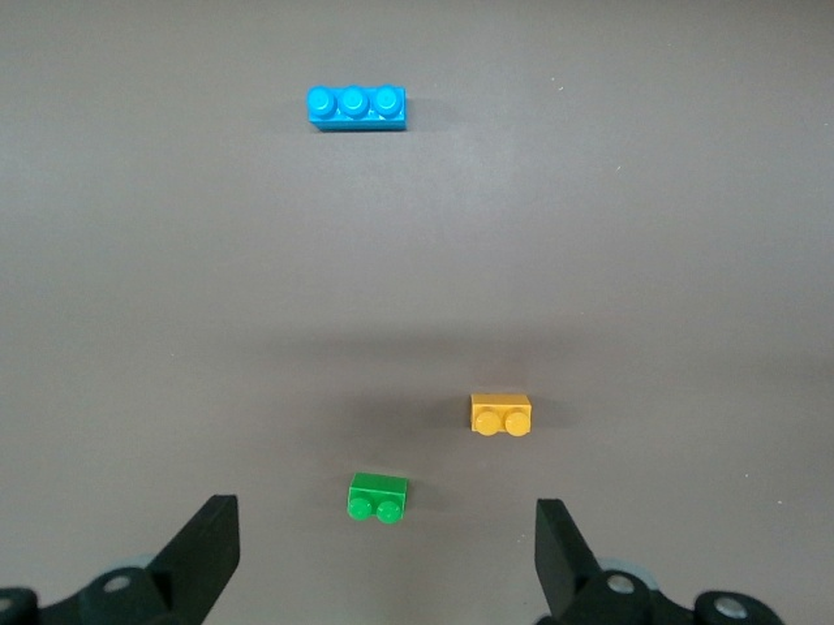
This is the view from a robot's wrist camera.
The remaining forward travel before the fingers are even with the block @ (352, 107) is 33.8 centimeters.
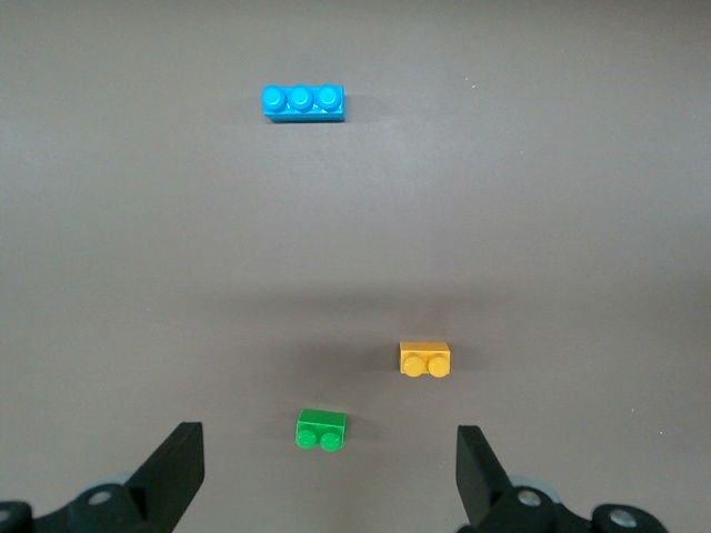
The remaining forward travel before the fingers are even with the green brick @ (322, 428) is 38.4 centimeters.
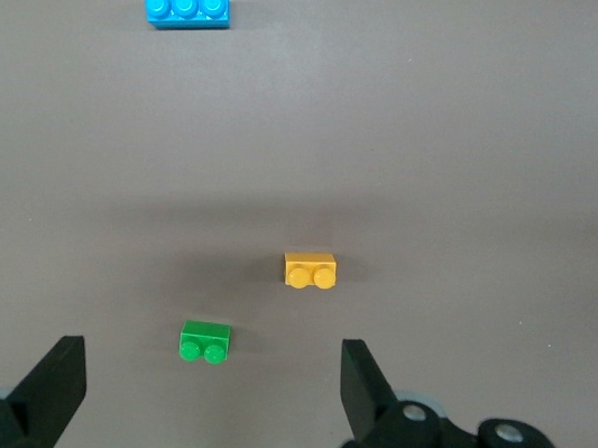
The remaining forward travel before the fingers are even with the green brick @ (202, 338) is 38.2 centimeters.
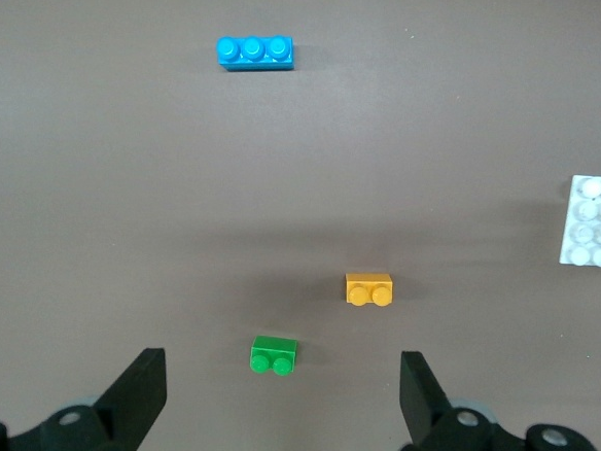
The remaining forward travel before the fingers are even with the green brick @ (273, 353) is 38.5 centimeters.
